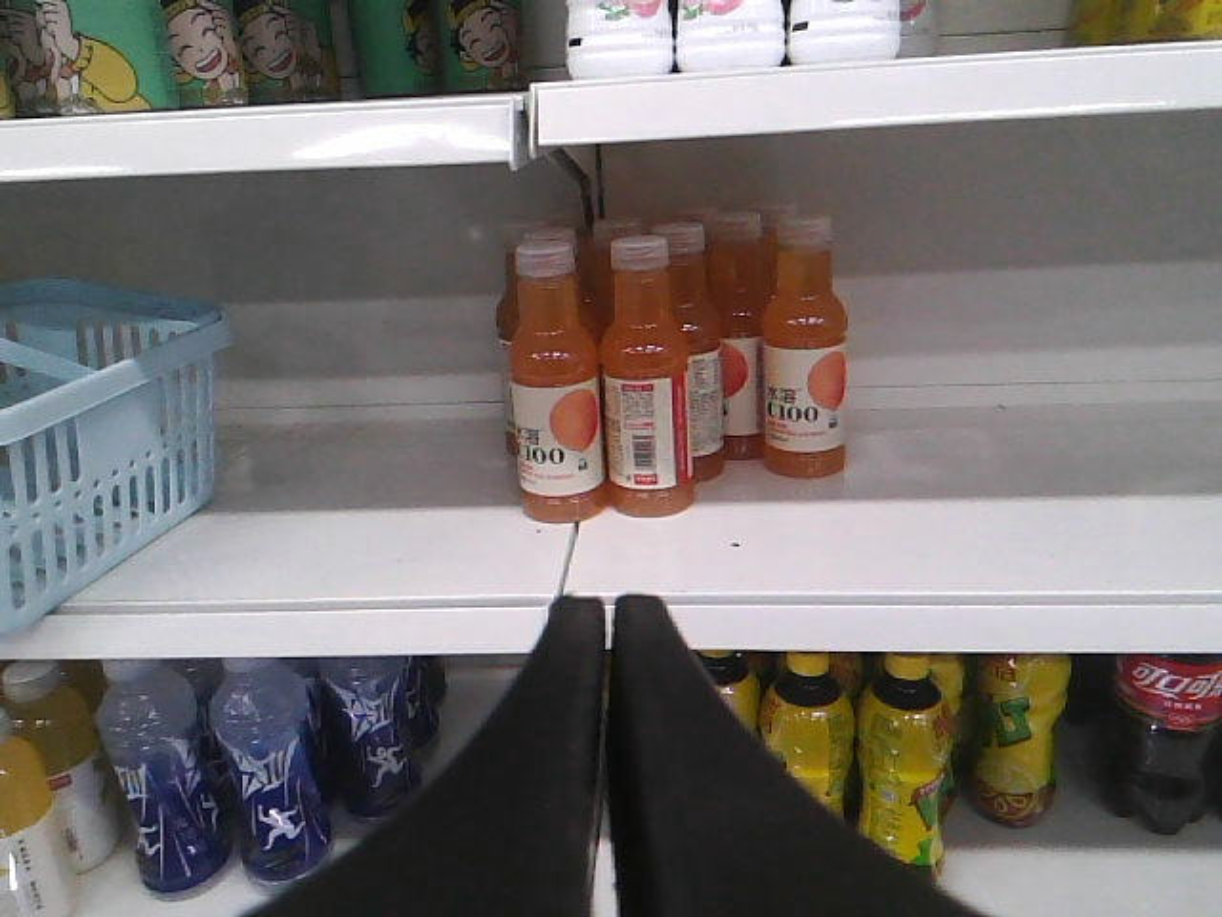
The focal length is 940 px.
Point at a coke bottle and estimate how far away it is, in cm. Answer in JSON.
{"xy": [1169, 696], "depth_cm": 71.1}
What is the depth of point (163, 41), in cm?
54.4
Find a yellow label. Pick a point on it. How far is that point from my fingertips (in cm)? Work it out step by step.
Where the fingertips would meet: pixel (608, 665), depth ~ 12.0 cm
Yellow label: pixel (902, 744), depth ~ 66.6 cm
Ahead = object depth - fingertip depth = 66.6 - 12.0 = 54.6 cm
Right of the fingertips ~ 20.6 cm
Down from the fingertips ~ 19.0 cm
Distance = sqrt(ahead**2 + right**2 + down**2) = sqrt(54.6**2 + 20.6**2 + 19.0**2) = 61.4 cm
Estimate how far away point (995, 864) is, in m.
0.74
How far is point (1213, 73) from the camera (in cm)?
44.0
